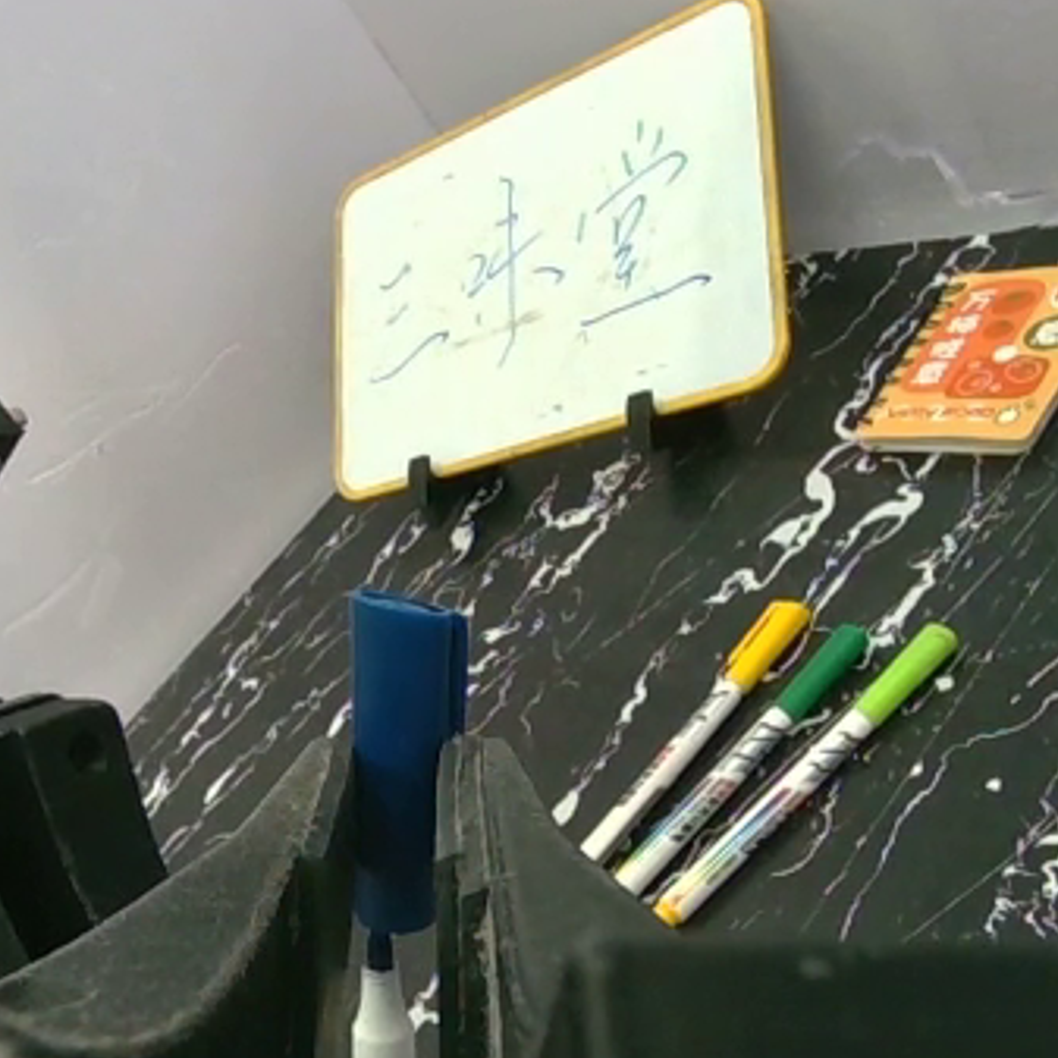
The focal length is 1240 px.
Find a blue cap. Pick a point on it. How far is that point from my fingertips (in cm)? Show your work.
Where the fingertips would meet: pixel (402, 760), depth ≈ 14.9 cm
Blue cap: pixel (403, 704), depth ≈ 14.2 cm
Forward = object depth − fingertip depth = 14.2 − 14.9 = -0.7 cm
Right of the fingertips ≈ 0.0 cm
Down from the fingertips ≈ -0.7 cm
Distance = √(forward² + right² + down²) = √((-0.7)² + 0.0² + (-0.7)²) = 1.0 cm
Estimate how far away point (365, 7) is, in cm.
81.2
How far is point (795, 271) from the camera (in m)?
0.68
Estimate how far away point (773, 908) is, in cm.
39.6
